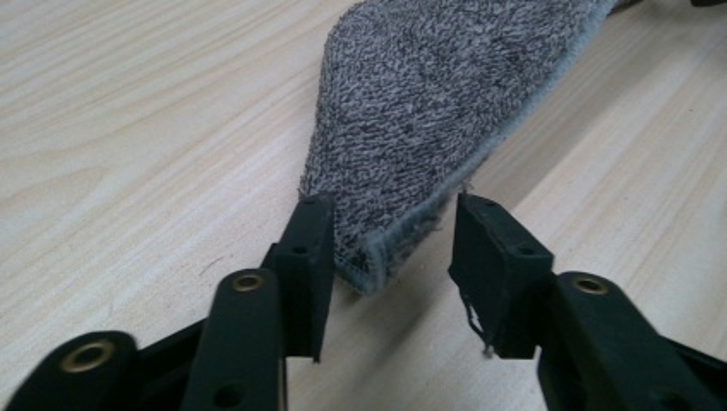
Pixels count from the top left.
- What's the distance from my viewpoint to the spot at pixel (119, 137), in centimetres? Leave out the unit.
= 14.7
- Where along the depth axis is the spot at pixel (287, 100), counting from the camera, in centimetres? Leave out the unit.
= 16.0
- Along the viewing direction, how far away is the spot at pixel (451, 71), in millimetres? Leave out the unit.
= 131
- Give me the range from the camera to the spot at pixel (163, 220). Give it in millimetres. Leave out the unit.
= 132
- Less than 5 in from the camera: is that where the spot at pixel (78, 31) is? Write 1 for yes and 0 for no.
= 0
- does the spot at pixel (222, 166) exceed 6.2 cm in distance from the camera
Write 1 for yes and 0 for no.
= 1
